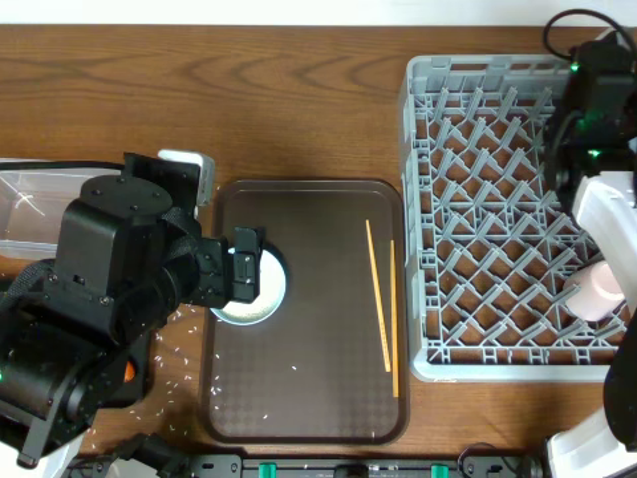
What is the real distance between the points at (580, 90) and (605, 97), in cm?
2.9
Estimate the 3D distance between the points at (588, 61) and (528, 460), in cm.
45.1
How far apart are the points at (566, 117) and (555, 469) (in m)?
0.385
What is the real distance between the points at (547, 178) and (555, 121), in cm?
7.4
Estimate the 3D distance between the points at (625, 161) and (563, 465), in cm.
32.8
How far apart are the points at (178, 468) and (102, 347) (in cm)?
37.4
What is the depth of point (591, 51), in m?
0.626
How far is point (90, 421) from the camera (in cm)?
39.6
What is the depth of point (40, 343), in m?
0.356
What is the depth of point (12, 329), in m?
0.359
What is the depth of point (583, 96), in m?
0.630
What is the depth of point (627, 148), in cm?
64.3
